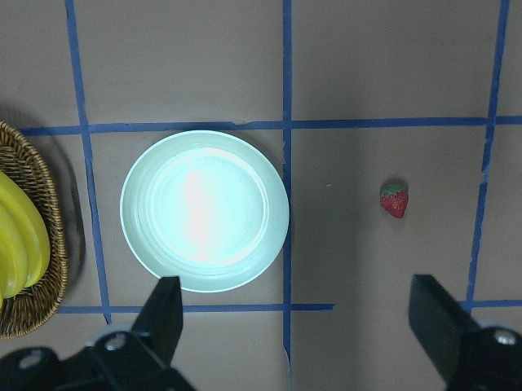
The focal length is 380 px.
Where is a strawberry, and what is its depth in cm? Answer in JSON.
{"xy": [394, 195], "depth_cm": 43.9}
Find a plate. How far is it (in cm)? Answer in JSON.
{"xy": [204, 201], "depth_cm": 46.3}
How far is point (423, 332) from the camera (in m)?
0.13
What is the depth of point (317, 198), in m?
0.47
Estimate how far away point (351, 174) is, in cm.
46.2
